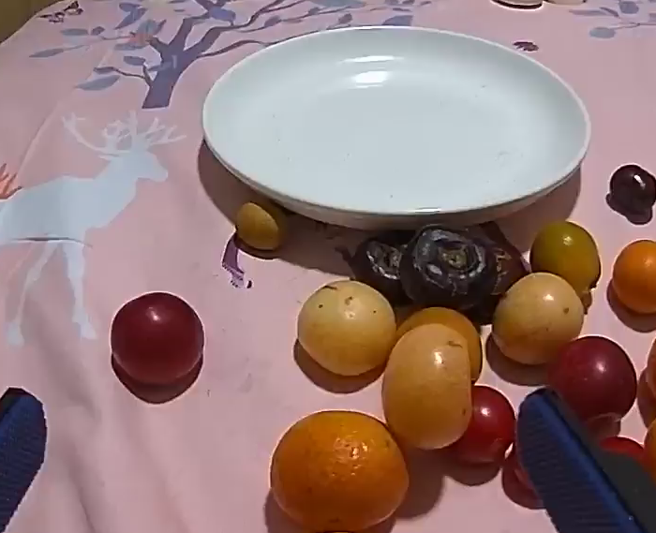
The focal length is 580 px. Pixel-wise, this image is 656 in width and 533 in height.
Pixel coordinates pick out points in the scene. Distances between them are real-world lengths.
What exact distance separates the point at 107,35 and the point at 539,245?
0.54 m

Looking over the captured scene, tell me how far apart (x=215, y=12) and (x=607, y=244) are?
1.688ft

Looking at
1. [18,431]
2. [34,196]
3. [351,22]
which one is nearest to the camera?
[18,431]

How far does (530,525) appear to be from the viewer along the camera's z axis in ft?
0.64

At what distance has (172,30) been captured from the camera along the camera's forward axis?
0.56 metres

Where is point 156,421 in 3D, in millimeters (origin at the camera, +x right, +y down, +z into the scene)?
(-72, 67, 234)

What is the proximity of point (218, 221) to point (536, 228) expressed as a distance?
0.19m

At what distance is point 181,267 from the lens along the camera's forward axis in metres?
0.30

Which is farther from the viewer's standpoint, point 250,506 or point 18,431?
point 250,506

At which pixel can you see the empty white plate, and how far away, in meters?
[395,124], 0.396 meters

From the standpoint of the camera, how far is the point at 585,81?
18.14 inches

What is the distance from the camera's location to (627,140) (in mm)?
386

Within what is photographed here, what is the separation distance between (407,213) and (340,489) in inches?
5.61

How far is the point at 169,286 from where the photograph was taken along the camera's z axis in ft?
0.96

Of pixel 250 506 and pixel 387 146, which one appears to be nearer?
pixel 250 506

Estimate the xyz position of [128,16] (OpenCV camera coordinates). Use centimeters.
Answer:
(-23.7, -30.2, 61.9)

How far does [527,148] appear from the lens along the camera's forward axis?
0.36m

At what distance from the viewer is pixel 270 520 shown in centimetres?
20.1
